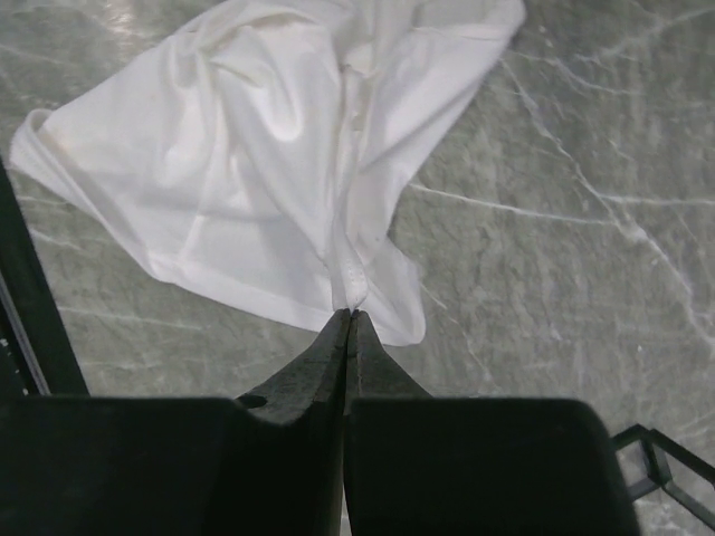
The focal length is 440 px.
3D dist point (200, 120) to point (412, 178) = 0.145 m.
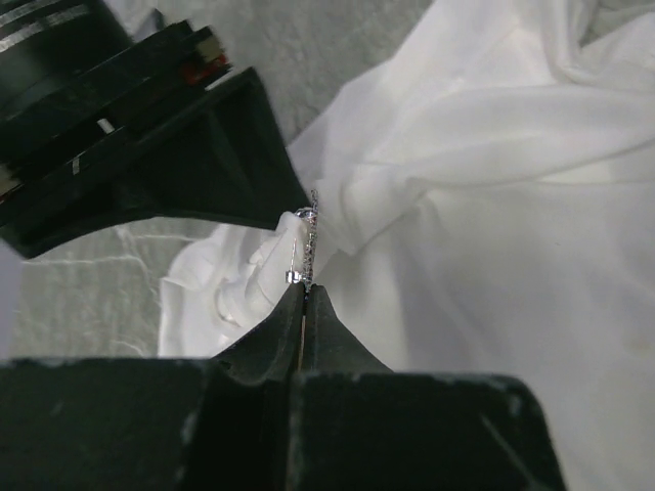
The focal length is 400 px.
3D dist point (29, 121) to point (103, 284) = 0.326 m.
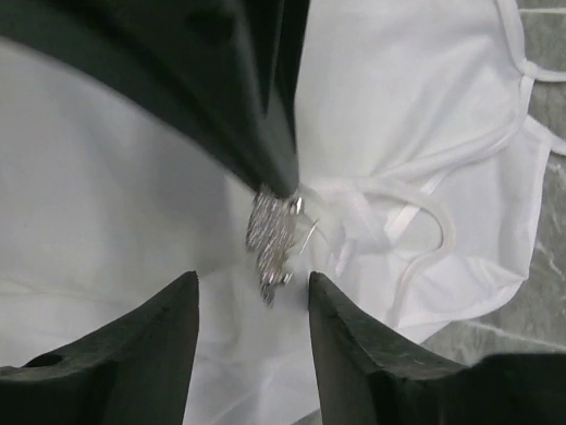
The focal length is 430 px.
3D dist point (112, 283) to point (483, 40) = 0.231 m.
